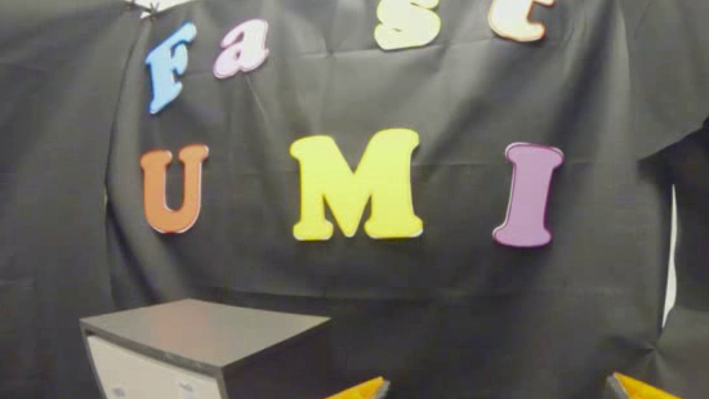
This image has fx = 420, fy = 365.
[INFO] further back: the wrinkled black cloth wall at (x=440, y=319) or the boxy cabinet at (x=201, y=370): The wrinkled black cloth wall
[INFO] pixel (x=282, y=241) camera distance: 116.2 cm
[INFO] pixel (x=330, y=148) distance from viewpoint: 111.4 cm
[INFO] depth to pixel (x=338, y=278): 111.4 cm
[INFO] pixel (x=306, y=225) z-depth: 113.6 cm
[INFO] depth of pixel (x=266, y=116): 117.4 cm
